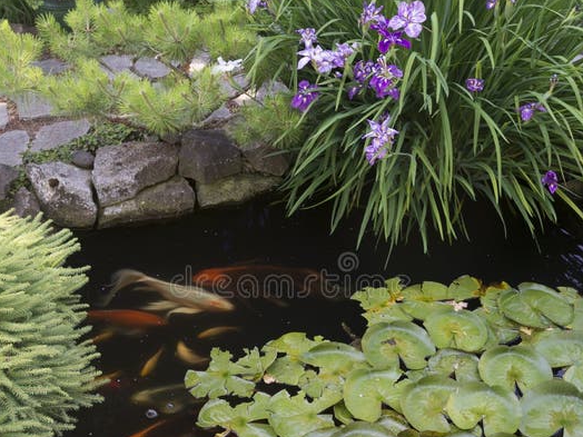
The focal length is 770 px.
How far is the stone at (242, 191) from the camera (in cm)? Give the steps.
Edge pixels: (196, 197), (279, 182)
Actual size ≈ 37.0 cm
Size in pixels = √((279 − 196)² + (197 − 182)²) = 84 px
Distance = focal length × actual size / size in pixels = 770 × 37.0 / 84 = 339.2 cm
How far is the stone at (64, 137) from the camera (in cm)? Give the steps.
Edge pixels: (31, 142), (90, 125)
Actual size ≈ 27.6 cm
Size in pixels = √((90 − 31)² + (142 − 125)²) = 61 px
Distance = focal length × actual size / size in pixels = 770 × 27.6 / 61 = 348.4 cm
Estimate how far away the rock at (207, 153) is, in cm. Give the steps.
Edge pixels: (178, 156), (242, 156)
Actual size ≈ 27.2 cm
Size in pixels = 242 − 178 = 64 px
Distance = focal length × actual size / size in pixels = 770 × 27.2 / 64 = 327.2 cm
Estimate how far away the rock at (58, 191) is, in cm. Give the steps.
Edge pixels: (31, 189), (93, 189)
Actual size ≈ 25.8 cm
Size in pixels = 93 − 31 = 62 px
Distance = focal length × actual size / size in pixels = 770 × 25.8 / 62 = 320.4 cm
